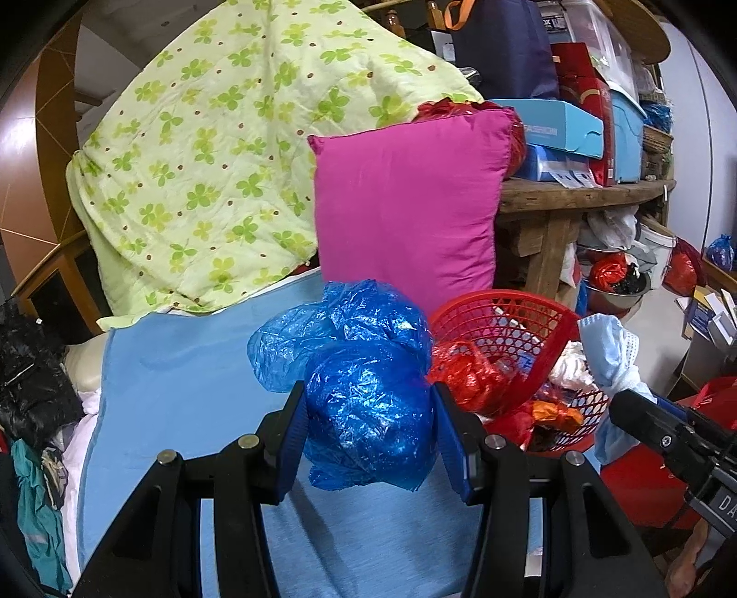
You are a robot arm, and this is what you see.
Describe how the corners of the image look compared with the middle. Darkened, like a vignette
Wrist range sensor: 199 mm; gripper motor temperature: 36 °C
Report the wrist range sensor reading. 199 mm
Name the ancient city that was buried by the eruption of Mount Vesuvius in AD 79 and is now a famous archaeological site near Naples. The city was Pompeii.
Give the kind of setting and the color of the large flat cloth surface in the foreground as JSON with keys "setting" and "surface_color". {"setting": "cluttered indoor room", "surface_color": "blue"}
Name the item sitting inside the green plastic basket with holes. The basket is red, not green; it holds plastic bags
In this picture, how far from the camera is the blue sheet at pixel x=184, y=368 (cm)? Around 54.4cm
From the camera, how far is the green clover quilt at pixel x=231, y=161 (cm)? Around 82.4cm
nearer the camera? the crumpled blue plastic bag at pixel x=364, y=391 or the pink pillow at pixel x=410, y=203 The crumpled blue plastic bag
